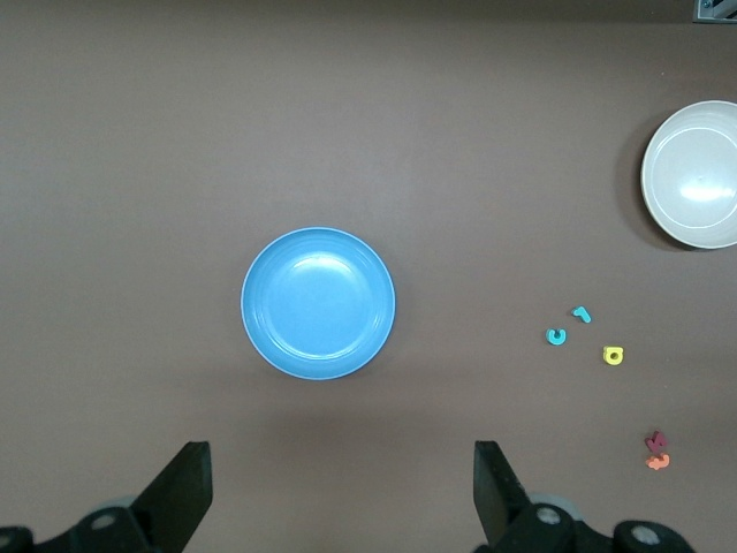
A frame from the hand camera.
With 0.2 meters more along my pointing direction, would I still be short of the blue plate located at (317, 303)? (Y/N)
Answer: Y
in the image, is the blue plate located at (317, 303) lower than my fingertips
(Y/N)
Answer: N
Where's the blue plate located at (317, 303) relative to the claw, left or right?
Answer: left
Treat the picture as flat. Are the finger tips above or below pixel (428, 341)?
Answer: below
